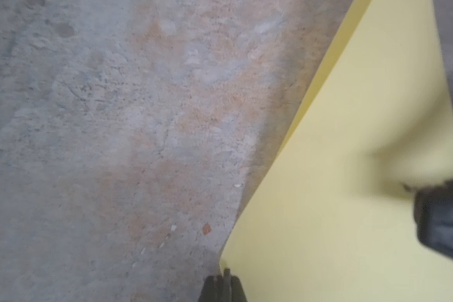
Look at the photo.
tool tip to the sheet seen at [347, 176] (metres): 0.06
